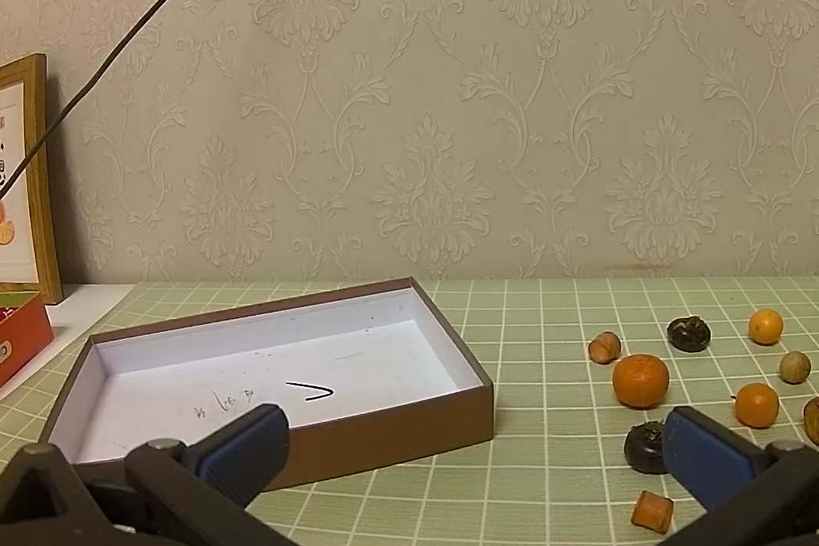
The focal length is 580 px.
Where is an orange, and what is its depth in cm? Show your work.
Pixel: (641, 378)
Edge pixels: (640, 354), (640, 408)
Apparent span = 408 − 354 = 54 px
Actual span ≈ 4.1 cm
Distance = focal length × actual span / apparent span = 580 × 4.1 / 54 = 44.0 cm
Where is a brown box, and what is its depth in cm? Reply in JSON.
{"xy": [374, 382], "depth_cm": 46.9}
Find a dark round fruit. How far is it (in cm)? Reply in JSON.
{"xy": [645, 452], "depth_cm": 35.0}
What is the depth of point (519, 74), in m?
0.600
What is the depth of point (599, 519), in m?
0.318
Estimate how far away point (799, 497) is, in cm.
7.7
